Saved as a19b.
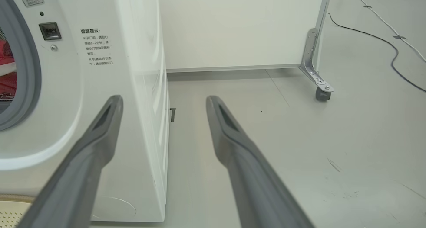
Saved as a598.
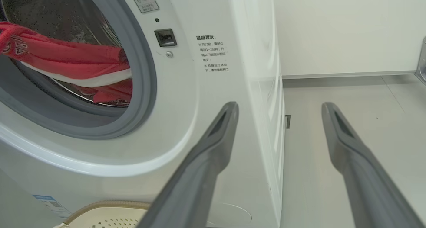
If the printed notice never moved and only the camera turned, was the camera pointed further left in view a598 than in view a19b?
Yes.

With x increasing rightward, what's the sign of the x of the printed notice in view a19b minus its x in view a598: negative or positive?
Negative.

